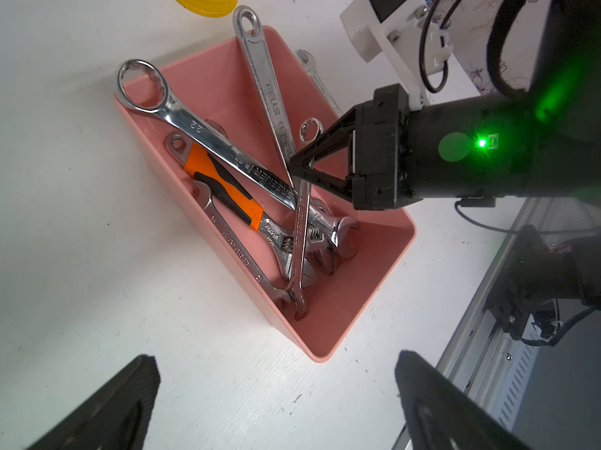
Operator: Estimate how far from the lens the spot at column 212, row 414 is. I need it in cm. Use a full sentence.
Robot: Looking through the camera, the spot at column 212, row 414 is about 21.7 cm away.
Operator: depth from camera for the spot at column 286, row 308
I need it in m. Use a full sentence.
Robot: The camera sees the spot at column 286, row 308 at a depth of 0.260 m.
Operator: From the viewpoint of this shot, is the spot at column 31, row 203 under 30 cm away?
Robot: yes
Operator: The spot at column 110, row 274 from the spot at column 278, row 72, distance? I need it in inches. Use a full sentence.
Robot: In the real scene, the spot at column 110, row 274 and the spot at column 278, row 72 are separated by 9.3 in, point to point.
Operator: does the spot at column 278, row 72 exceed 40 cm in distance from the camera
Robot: no
